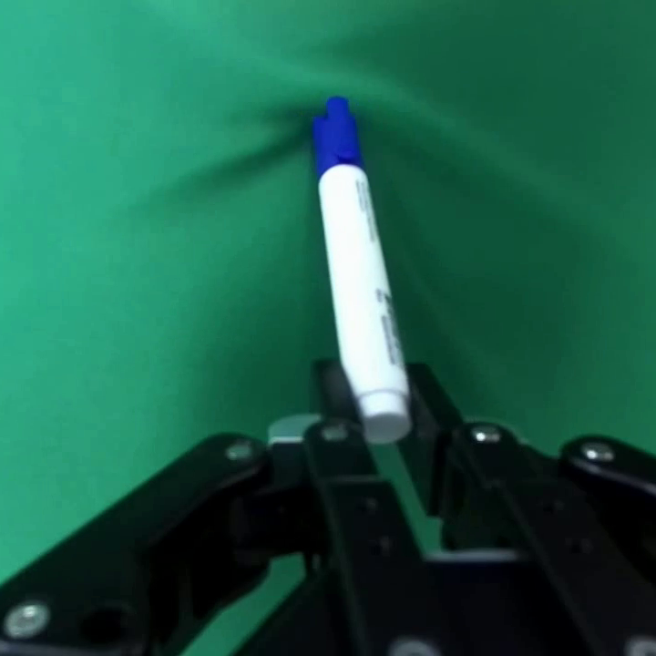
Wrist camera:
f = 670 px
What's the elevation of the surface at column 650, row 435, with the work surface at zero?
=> 0.0 centimeters
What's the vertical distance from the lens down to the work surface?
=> 23.3 centimeters
